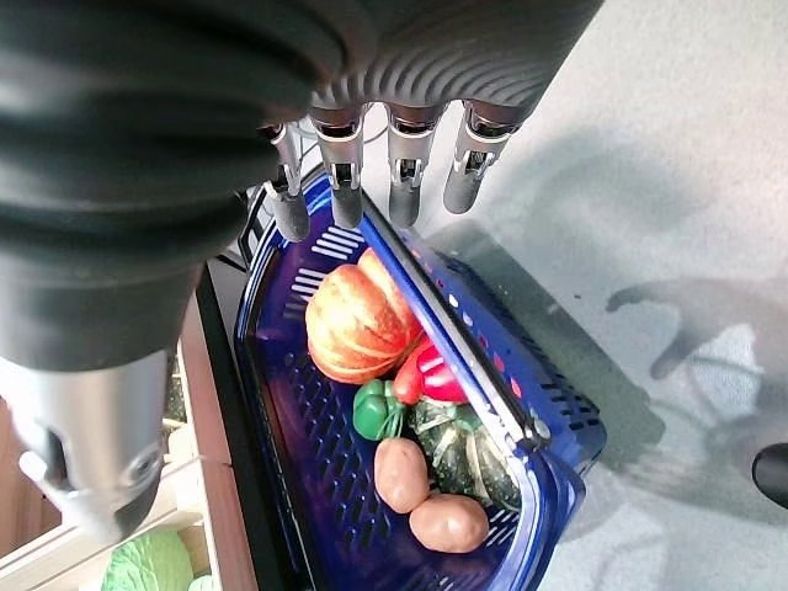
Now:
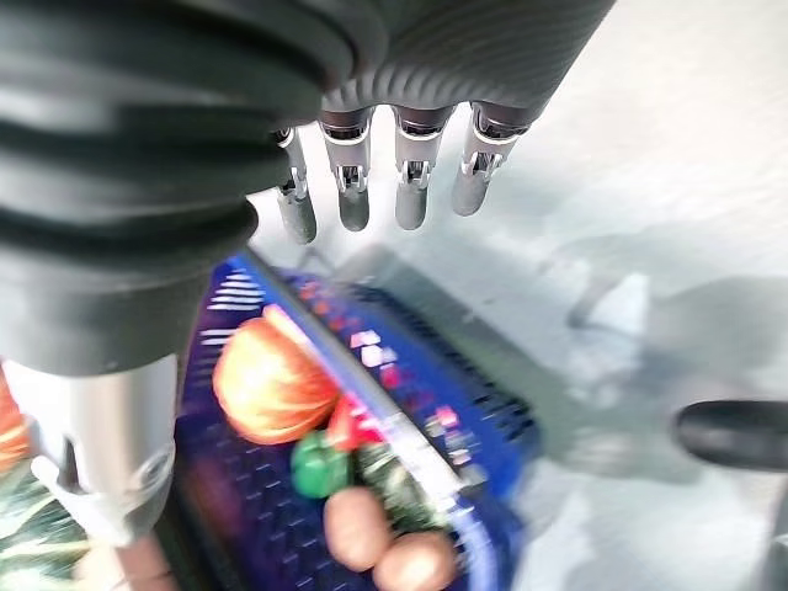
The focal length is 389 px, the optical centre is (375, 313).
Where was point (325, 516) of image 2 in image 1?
[376, 457]
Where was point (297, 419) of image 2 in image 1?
[367, 363]
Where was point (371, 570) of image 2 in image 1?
[408, 515]
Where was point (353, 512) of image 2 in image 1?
[400, 459]
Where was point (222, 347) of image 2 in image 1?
[317, 287]
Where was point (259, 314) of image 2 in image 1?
[354, 261]
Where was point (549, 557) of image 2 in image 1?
[582, 560]
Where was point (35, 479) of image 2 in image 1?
hidden
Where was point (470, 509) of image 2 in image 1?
[526, 460]
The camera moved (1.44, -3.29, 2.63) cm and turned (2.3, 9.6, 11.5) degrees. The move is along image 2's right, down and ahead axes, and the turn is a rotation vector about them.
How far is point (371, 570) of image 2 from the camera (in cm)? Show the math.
Same point in image 1: (408, 515)
Lens distortion: small
Without the rotation = (408, 515) rotated by (-2.3, -9.6, -11.5) degrees = (385, 529)
Parallax in y = 529 - 570 = -41 px
Pixels from centre = 529 - 313 = 216 px
Depth = (focal length · move down - pixels from centre · move ahead) / parallax = (389 · (-3.29) - 216 · 2.63) / (-41) = (-1279.81 - 568.08) / (-41) = -1847.89 / (-41) = 45.1 cm
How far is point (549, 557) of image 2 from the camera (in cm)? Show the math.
Same point in image 1: (582, 560)
Lens distortion: small
Without the rotation = (582, 560) rotated by (-2.3, -9.6, -11.5) degrees = (551, 524)
Parallax in y = 524 - 557 = -33 px
Pixels from centre = 524 - 313 = 211 px
Depth = (focal length · move down - pixels from centre · move ahead) / parallax = (389 · (-3.29) - 211 · 2.63) / (-33) = (-1279.81 - 554.93) / (-33) = -1834.74 / (-33) = 55.6 cm
